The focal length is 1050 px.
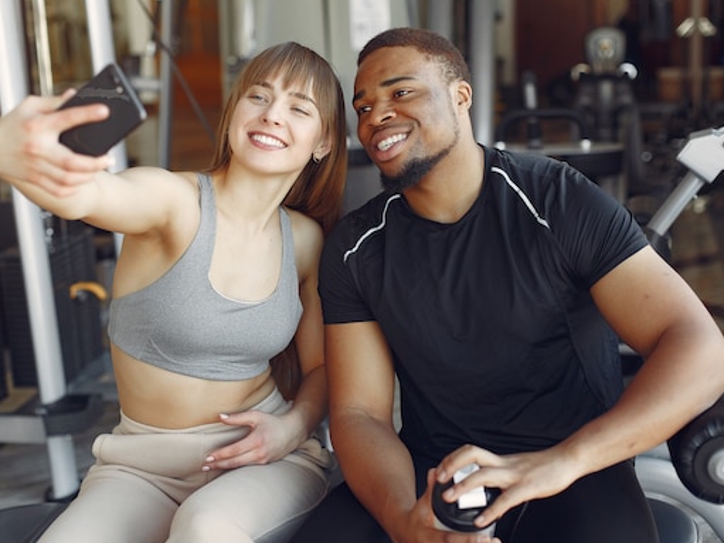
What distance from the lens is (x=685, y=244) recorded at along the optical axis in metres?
5.11

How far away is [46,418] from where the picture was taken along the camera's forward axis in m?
2.44

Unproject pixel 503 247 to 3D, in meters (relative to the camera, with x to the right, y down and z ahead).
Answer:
(0.20, -0.03, 1.50)

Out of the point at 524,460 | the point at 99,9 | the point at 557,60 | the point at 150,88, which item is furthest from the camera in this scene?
the point at 557,60

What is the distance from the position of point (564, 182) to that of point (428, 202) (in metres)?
0.20

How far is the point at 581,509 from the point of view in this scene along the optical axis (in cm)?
138

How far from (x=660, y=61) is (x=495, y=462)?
9902mm

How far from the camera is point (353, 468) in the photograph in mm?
1471

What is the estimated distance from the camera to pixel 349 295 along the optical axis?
5.15 ft

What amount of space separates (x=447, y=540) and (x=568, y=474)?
171mm

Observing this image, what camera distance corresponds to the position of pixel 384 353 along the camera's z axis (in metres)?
1.59

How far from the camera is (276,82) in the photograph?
1523 millimetres

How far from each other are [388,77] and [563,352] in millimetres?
470

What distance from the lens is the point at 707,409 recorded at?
4.32 feet

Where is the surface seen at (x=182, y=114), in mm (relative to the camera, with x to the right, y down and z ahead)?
(-1942, -1698, 11291)

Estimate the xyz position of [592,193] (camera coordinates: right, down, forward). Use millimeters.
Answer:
(324, -109, 1485)

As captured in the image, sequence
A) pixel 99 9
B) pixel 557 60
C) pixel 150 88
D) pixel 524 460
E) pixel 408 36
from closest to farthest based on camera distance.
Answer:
pixel 524 460
pixel 408 36
pixel 99 9
pixel 150 88
pixel 557 60

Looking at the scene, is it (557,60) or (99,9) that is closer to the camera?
(99,9)

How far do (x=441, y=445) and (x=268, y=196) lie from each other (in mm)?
449

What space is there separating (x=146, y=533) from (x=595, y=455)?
1.98 feet

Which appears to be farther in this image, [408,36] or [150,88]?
[150,88]

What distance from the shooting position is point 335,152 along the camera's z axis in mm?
1646
